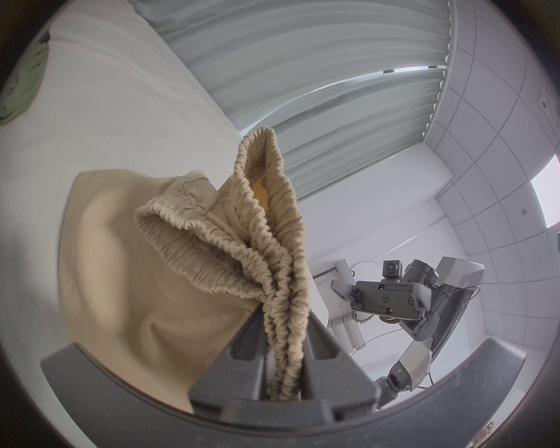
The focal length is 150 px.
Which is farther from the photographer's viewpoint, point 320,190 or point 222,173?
point 320,190

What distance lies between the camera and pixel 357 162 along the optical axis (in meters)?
1.841

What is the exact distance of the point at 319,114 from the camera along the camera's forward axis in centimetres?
109.7

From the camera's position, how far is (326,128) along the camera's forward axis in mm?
1259

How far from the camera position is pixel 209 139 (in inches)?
17.49

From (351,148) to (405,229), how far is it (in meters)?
1.789

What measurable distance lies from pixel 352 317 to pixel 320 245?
1.179m

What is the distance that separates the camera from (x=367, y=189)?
78.96 inches

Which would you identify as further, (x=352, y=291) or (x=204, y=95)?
(x=204, y=95)

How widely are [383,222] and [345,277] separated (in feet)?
3.235

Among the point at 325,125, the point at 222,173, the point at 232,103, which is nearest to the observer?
the point at 222,173

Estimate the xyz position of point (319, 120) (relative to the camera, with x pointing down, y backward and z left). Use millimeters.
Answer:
(-915, -1159, -355)

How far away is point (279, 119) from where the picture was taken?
109.0 cm

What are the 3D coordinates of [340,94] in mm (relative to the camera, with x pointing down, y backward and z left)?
(-1077, -958, -503)

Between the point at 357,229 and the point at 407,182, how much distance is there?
109.6cm

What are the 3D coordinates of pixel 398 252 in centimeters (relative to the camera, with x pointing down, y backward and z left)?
(48.5, -216.4, -203.9)

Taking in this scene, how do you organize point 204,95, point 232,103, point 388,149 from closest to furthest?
1. point 204,95
2. point 232,103
3. point 388,149

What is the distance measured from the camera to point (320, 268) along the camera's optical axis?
234.3 centimetres

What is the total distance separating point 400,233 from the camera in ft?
7.218

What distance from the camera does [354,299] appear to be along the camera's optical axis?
0.701ft

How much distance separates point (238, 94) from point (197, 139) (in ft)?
2.613

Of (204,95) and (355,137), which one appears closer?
(204,95)

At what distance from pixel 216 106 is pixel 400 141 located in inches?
92.93
